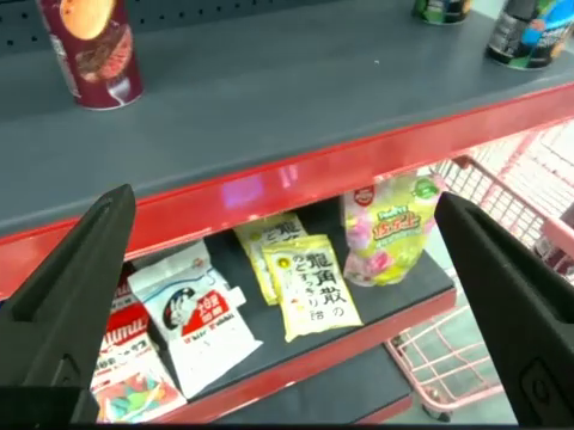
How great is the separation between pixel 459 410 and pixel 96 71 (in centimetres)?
122.5

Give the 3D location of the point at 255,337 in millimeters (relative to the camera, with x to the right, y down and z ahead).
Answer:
(-51, 200, 634)

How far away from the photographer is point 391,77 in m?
0.40

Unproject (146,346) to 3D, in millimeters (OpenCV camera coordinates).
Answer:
(-208, 197, 565)

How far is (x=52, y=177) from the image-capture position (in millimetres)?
278

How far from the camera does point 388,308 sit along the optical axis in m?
0.69

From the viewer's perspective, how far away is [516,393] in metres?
0.09

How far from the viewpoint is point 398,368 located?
1024 millimetres

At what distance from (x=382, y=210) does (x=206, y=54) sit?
14.05 inches

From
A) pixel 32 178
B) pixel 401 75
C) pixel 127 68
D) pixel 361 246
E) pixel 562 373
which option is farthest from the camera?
pixel 361 246

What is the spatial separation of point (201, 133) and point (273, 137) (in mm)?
60

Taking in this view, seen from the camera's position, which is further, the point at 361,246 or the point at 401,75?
the point at 361,246

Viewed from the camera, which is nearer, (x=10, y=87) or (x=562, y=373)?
(x=562, y=373)

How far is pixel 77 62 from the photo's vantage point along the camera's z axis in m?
0.32

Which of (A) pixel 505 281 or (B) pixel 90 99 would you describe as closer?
(A) pixel 505 281

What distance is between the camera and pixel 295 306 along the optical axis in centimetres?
65.1

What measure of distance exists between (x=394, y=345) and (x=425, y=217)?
55.9 cm

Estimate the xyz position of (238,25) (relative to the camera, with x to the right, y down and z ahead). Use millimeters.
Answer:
(-62, -241, 501)

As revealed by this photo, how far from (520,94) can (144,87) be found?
363mm

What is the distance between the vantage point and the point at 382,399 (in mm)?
973

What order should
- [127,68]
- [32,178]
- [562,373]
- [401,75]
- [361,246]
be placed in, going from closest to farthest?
[562,373]
[32,178]
[127,68]
[401,75]
[361,246]

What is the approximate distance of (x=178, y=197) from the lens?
27.6 centimetres

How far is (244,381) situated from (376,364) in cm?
53.9
